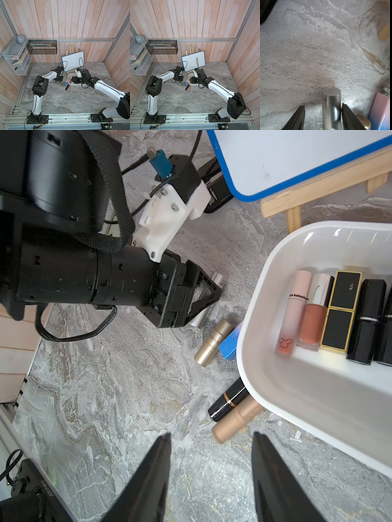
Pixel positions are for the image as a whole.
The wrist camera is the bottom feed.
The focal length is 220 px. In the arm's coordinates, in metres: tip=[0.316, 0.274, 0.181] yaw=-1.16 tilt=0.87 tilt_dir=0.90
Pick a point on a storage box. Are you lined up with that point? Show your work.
Storage box: at (388, 428)
Spot straight below the gripper: (294, 415)
Offset right in the image ≈ 0.080 m
Offset up in the image ≈ -0.005 m
Image right, in the arm's axes = (cos(yaw), sin(yaw)) = (cos(-1.16), sin(-1.16)) = (0.399, -0.917)
Image up, in the arm's axes = (-sin(yaw), cos(yaw)) = (0.917, 0.399)
Move = offset right × image right + offset up × image up = 0.080 × (0.399, -0.917) + (-0.005) × (0.917, 0.399) = (0.027, -0.075) m
Target = tip + move = (0.316, 0.274) + (0.027, -0.075) = (0.343, 0.199) m
Length of the move = √(0.027² + (-0.075)²) = 0.080 m
Lined up (within 0.02 m)? 0.080 ≥ 0.02, so no
